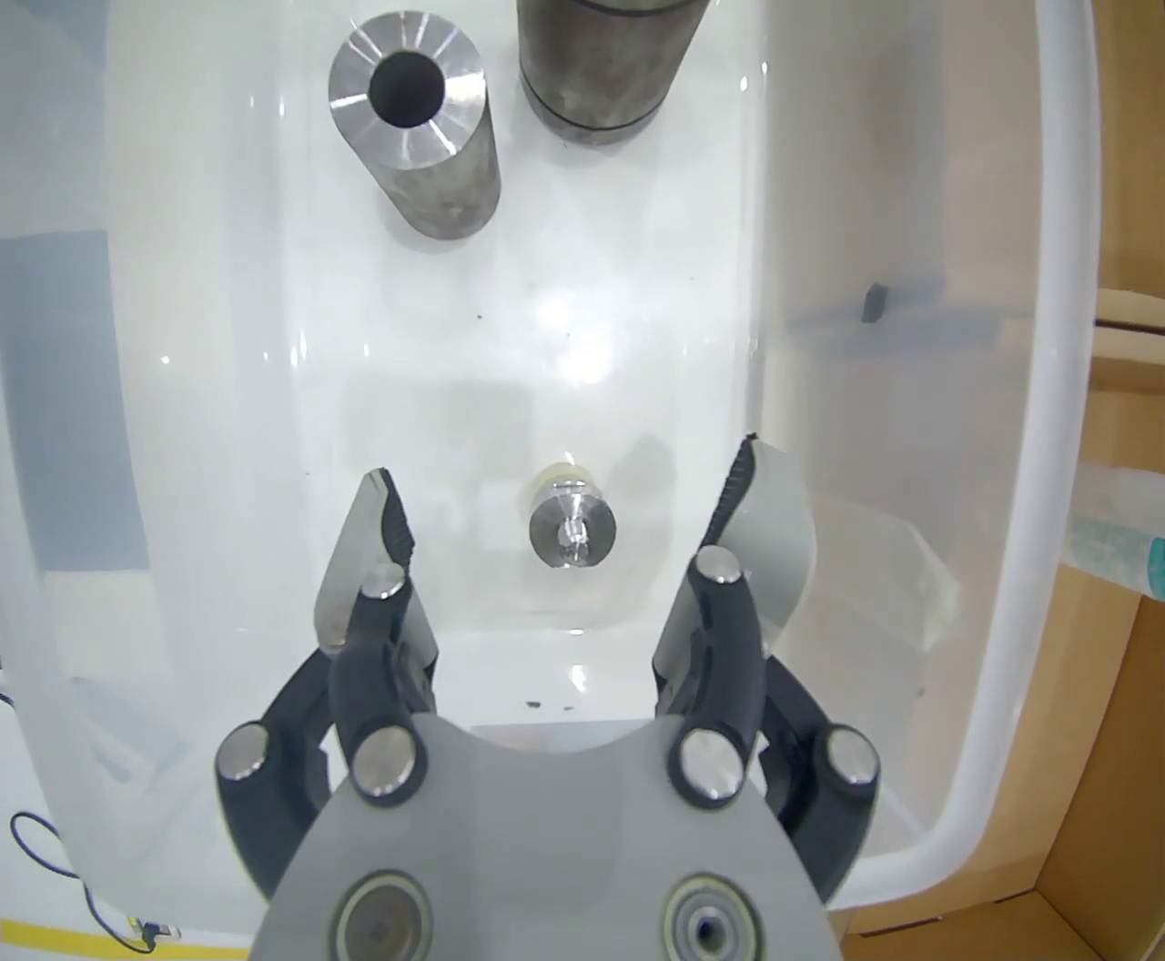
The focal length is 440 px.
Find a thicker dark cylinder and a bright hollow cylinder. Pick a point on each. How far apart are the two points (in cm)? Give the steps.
Thicker dark cylinder: at (602, 64), depth ~ 10.8 cm
Bright hollow cylinder: at (420, 138), depth ~ 10.0 cm
Difference in the image plane ~ 5.1 cm
Depth difference = 10.8 - 10.0 = 0.8 cm
Distance = sqrt(difference in the image plane**2 + depth difference**2) = sqrt(5.1**2 + 0.8**2) = 5.2 cm
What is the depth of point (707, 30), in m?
0.144
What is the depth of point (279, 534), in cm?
16.1
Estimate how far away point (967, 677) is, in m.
0.085
